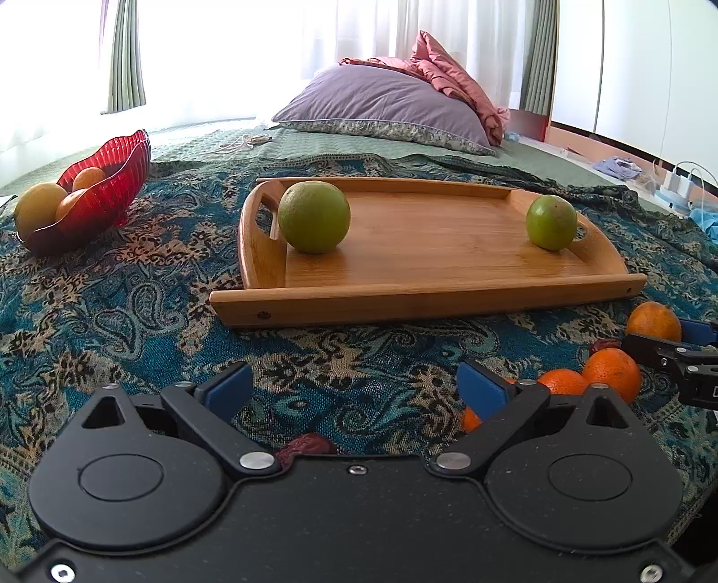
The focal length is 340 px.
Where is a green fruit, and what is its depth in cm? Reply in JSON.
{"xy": [313, 215], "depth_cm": 24.5}
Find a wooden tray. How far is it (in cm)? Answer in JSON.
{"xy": [425, 247], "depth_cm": 29.3}
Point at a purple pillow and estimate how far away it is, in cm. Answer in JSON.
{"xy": [355, 100], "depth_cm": 92.0}
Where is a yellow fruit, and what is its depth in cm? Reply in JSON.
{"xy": [88, 176], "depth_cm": 30.8}
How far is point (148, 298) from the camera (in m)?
0.217
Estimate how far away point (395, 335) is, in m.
0.203
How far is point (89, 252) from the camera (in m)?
0.272
